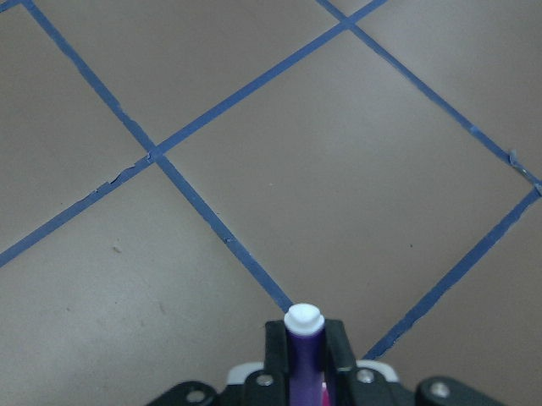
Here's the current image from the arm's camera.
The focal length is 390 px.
Prompt: What is the distance between the camera and the surface at x=195, y=52?
(A) 77 centimetres
(B) 39 centimetres
(C) 152 centimetres
Response: (B)

Prompt: The surface at x=176, y=78 — depth?
(A) 17 centimetres
(B) 38 centimetres
Response: (B)

Prompt: Range to the surface at x=522, y=236?
(A) 16 centimetres
(B) 8 centimetres
(C) 33 centimetres
(D) 4 centimetres
Response: (C)

Prompt: I'd like the distance from the camera to the surface at x=66, y=263.
(A) 31 centimetres
(B) 19 centimetres
Response: (A)

Prompt: what depth is the surface at x=218, y=293 at
(A) 17 centimetres
(B) 31 centimetres
Response: (B)

